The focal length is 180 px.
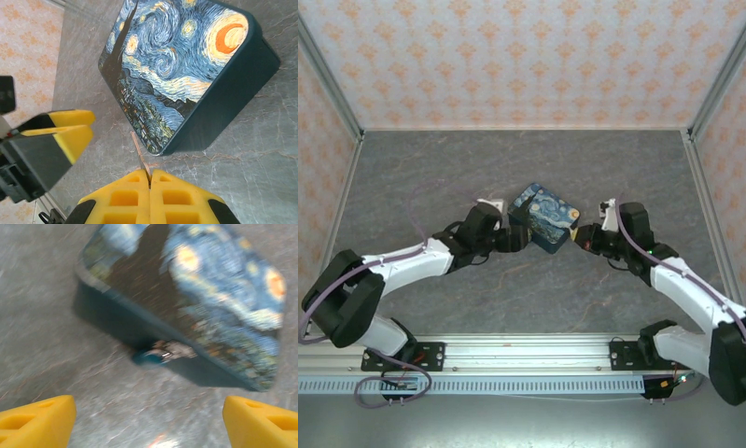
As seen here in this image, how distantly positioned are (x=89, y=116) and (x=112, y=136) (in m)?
0.09

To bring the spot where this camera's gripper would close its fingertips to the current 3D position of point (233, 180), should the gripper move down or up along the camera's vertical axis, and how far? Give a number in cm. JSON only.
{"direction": "down", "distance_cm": 3.4}

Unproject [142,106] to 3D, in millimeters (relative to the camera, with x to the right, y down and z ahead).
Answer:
(-8, -4, 176)

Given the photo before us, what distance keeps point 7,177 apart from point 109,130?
197 millimetres

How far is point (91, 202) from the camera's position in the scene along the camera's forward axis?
62 mm

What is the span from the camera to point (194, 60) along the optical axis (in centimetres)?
13.7

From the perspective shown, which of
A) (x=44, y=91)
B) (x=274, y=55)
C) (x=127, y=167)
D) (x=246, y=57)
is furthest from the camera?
(x=44, y=91)

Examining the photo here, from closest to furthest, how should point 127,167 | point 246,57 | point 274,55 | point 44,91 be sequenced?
point 246,57
point 274,55
point 127,167
point 44,91

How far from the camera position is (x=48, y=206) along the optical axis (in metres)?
0.57

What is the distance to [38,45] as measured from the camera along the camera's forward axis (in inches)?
27.46

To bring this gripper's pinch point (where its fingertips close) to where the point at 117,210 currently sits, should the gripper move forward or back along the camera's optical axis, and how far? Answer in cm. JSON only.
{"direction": "back", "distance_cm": 3.5}

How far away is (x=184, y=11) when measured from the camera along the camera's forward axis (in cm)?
14.9

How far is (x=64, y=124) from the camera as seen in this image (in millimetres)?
260

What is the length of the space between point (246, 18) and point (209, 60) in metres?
0.03

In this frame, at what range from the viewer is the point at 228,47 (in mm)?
118

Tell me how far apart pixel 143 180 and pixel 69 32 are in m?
0.69

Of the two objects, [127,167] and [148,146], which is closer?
[148,146]

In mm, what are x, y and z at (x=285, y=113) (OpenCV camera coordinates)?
(115, 2, 154)

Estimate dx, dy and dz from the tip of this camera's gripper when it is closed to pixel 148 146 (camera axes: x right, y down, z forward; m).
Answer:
(-0.003, -0.003, 0.071)

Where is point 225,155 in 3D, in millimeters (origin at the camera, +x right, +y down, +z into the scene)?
(77, 46, 187)

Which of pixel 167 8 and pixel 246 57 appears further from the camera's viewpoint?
pixel 167 8

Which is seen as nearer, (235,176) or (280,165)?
(280,165)

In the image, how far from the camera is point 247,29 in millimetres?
111

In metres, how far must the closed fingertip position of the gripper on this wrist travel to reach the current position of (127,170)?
0.22

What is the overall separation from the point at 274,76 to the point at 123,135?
23.8cm

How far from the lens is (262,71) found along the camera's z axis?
14.7 centimetres

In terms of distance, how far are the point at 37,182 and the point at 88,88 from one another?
12.19 inches
